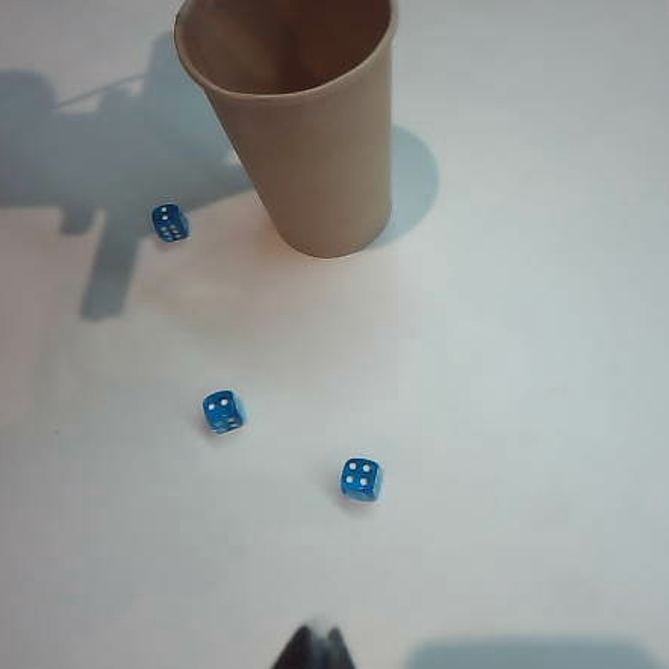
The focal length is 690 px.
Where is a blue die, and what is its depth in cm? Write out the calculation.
Location: (362, 472)
Edge pixels: (360, 459), (360, 500)
Size in pixels = 500 - 459 = 41 px
Physical size: about 1.4 cm
Depth = focal length * physical size / size in pixels = 690 * 1.4 / 41 = 23.6 cm
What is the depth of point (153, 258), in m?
0.305
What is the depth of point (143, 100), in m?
0.356
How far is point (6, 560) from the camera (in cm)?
24.4
